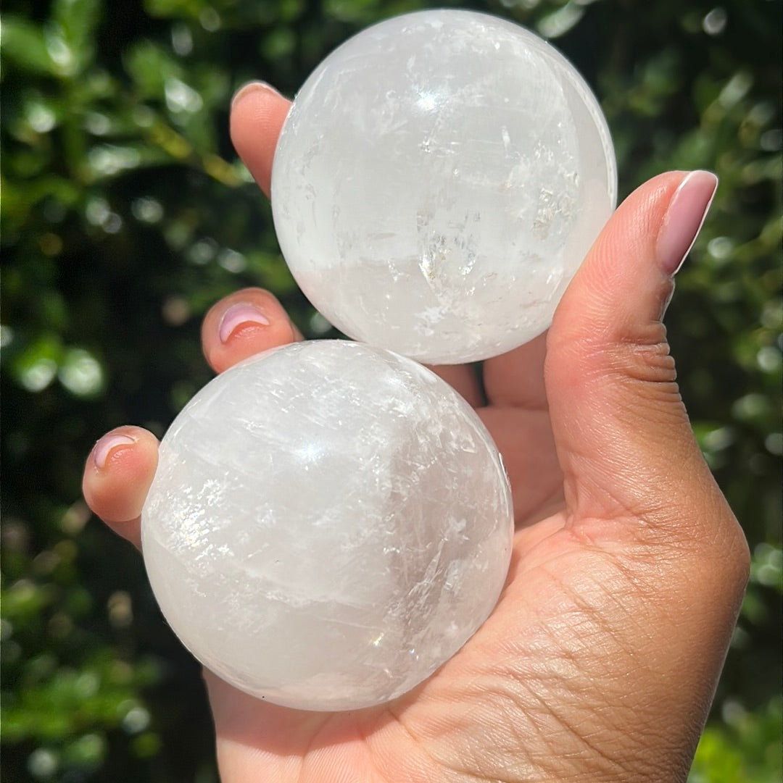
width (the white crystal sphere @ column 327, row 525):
63 millimeters.
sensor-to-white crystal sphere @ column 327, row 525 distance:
204 millimeters.
